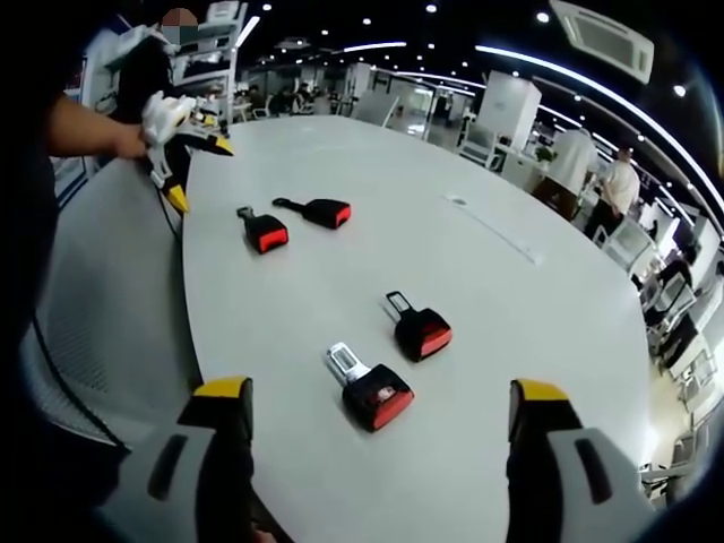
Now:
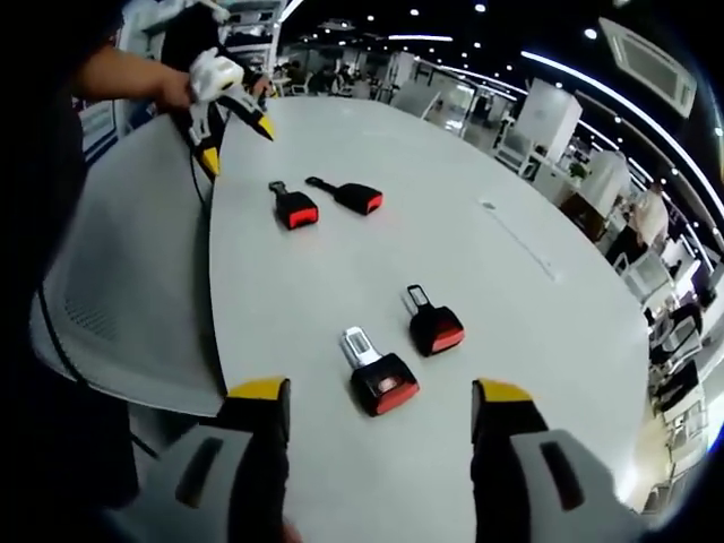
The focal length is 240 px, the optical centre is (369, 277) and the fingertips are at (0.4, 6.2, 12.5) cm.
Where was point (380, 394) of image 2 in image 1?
[374, 407]
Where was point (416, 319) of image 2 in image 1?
[400, 326]
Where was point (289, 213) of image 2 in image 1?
[258, 237]
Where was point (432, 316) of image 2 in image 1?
[416, 320]
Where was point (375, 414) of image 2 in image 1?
[372, 429]
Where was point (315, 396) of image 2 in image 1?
[309, 418]
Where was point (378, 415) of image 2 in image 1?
[376, 430]
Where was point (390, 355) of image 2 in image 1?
[379, 367]
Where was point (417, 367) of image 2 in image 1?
[409, 374]
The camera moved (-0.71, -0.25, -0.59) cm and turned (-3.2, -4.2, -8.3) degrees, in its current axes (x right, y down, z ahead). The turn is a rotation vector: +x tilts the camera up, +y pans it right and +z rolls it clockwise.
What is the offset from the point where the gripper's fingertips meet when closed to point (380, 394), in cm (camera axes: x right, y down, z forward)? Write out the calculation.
In image 1: (374, 407)
Lens distortion: small
Corrected for the turn = (374, 407) rotated by (3.2, 4.2, 8.3) degrees = (374, 391)
Disparity in x = 374 - 380 = -6 px, too small to triangulate
Depth ~ 18.0 cm
Right of the camera ~ 0.9 cm
Down from the camera ~ 9.5 cm
Offset = (right, down, depth) - fingertips = (0.9, 9.5, 18.0) - (0.4, 6.2, 12.5) = (0.5, 3.3, 5.5) cm
Would the fingertips close on that exact spot? no
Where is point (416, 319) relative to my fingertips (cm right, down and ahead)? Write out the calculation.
In image 1: (400, 326)
Lens distortion: small
Corrected for the turn = (400, 326) rotated by (3.2, 4.2, 8.3) degrees = (411, 318)
Disparity in x = 411 - 416 = -5 px, too small to triangulate
Depth ~ 25.1 cm
Right of the camera ~ 5.1 cm
Down from the camera ~ 4.5 cm
Offset = (right, down, depth) - fingertips = (5.1, 4.5, 25.1) - (0.4, 6.2, 12.5) = (4.7, -1.7, 12.6) cm
Would the fingertips close on that exact spot? no
